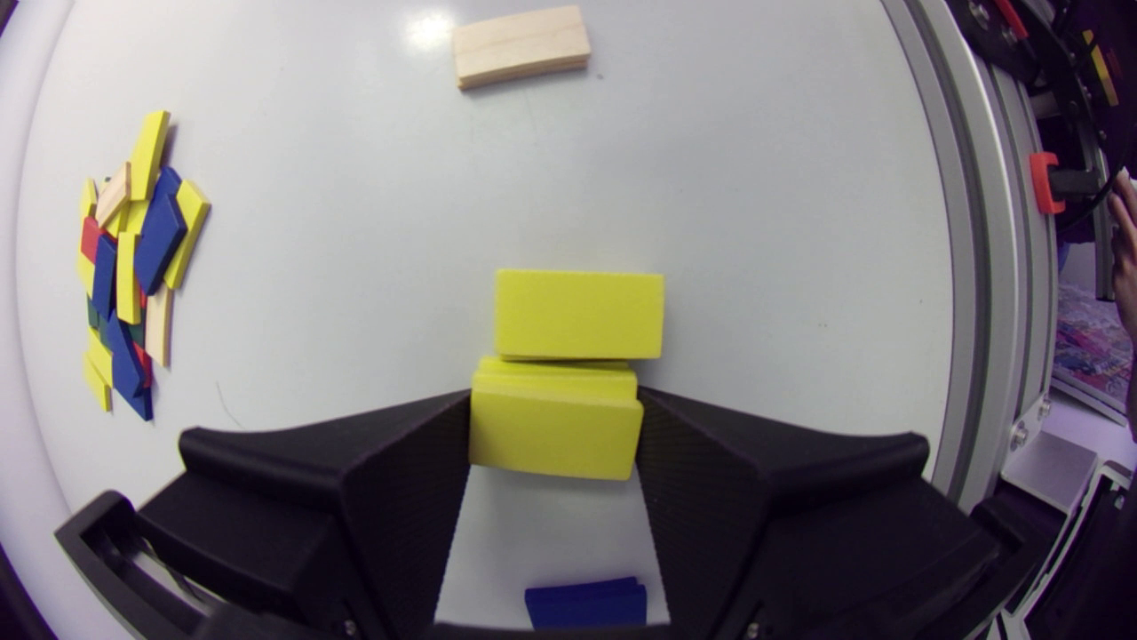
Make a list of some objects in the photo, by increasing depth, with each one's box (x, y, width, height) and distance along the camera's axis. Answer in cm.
- natural wooden block: [452, 5, 139, 85], 10.2 cm
- blue block: [525, 578, 122, 51], 11.2 cm

